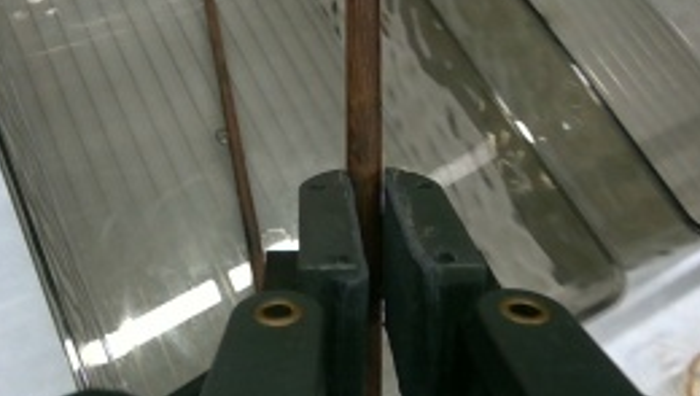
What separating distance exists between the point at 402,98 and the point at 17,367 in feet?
0.616

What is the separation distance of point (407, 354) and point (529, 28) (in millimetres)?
173

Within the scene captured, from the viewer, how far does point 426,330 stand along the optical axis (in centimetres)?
7.8

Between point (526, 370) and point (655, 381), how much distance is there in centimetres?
23.0

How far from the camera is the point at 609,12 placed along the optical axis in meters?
0.334

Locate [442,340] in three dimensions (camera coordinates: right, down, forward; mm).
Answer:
(12, 19, 78)

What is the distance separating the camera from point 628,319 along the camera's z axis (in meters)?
0.264

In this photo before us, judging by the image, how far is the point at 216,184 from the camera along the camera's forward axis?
0.811 feet

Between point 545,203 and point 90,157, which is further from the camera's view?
point 90,157

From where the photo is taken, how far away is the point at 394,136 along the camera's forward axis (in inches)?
10.24

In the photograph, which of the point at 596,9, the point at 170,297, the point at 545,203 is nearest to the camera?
the point at 545,203

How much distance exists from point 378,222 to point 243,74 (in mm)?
191

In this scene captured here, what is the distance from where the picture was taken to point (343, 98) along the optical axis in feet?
0.908

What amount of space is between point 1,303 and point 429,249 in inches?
7.84

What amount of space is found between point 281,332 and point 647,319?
0.245 metres

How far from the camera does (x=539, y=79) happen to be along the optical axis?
0.229 meters

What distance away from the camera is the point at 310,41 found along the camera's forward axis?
285 millimetres

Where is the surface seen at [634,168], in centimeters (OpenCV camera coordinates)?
(9.7, -1.0, 20.5)

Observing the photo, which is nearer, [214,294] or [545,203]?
[545,203]

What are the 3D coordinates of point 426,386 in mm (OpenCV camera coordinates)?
(10, 25, 79)

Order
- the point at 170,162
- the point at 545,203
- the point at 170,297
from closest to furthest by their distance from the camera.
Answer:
the point at 545,203, the point at 170,297, the point at 170,162

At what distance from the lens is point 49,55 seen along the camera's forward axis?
0.838 ft

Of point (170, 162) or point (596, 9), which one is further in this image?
point (596, 9)
